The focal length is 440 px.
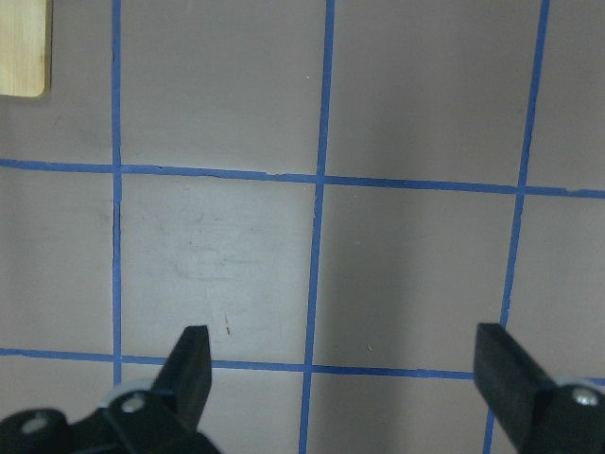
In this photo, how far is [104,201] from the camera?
527mm

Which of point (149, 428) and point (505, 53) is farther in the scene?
point (505, 53)

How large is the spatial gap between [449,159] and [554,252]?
0.172 m

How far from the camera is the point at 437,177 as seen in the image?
1.724 ft

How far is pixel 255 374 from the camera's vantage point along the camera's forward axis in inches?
21.45

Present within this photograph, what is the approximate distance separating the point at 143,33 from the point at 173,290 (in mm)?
305

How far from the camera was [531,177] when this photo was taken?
1.726ft

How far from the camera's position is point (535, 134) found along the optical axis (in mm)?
522

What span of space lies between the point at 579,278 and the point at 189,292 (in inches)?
18.81

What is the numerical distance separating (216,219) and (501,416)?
1.453 feet

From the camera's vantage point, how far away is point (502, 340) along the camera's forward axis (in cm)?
12.6

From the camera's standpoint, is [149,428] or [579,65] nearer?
[149,428]

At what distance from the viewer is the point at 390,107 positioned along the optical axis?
518 millimetres

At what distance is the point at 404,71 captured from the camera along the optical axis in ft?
1.688

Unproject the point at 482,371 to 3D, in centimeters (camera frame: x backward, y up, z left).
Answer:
(-13.5, -4.4, -5.5)

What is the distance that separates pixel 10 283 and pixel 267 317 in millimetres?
316

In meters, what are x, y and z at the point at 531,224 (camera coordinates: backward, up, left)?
(-0.530, 0.005, -0.274)

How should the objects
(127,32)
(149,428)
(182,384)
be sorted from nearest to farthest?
(149,428), (182,384), (127,32)

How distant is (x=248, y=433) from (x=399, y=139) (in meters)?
0.408

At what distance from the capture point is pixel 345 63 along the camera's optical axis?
513mm

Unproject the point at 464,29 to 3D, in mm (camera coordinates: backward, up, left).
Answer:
(-511, 232, -186)

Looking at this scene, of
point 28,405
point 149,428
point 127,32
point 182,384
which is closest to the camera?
point 149,428
